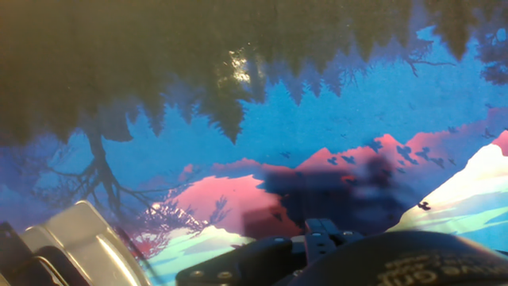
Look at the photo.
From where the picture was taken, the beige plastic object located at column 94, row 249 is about 38.0 cm away.
